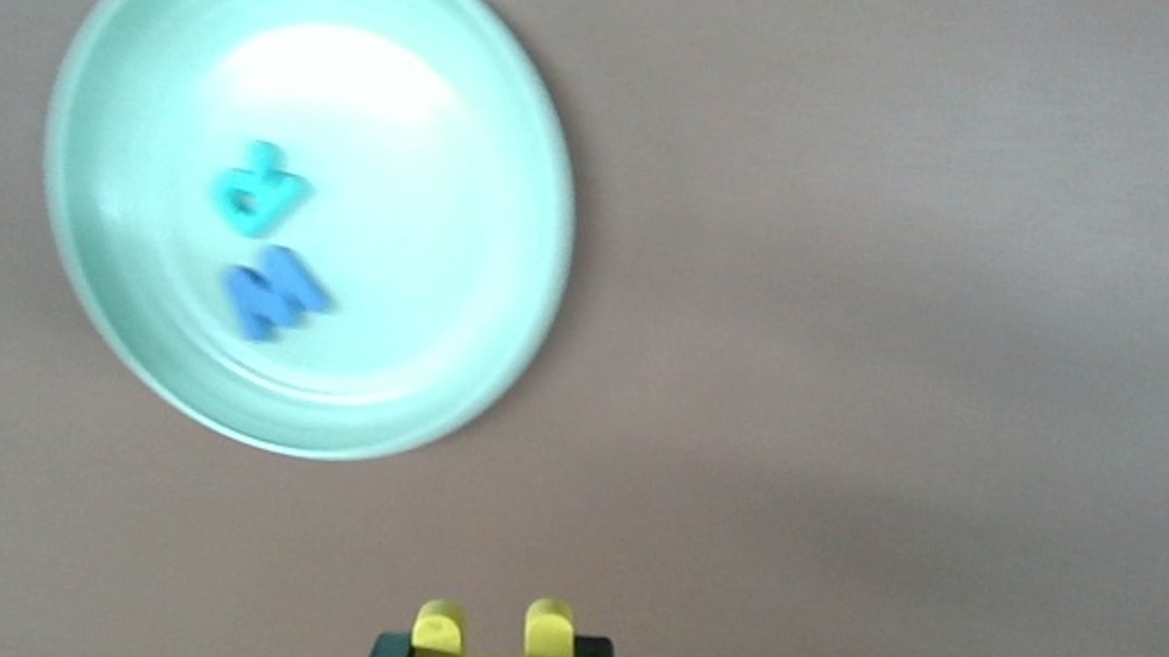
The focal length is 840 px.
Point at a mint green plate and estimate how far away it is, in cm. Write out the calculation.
Pixel: (291, 48)
Edges: (48, 189), (571, 189)
Size in the image = 571 - 48 = 523 px
Actual size ~ 20.0 cm
Distance from the camera = focal length * actual size / size in the image = 840 * 20.0 / 523 = 32.1 cm
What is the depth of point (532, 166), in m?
0.310
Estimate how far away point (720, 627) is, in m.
0.389
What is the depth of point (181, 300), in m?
0.348
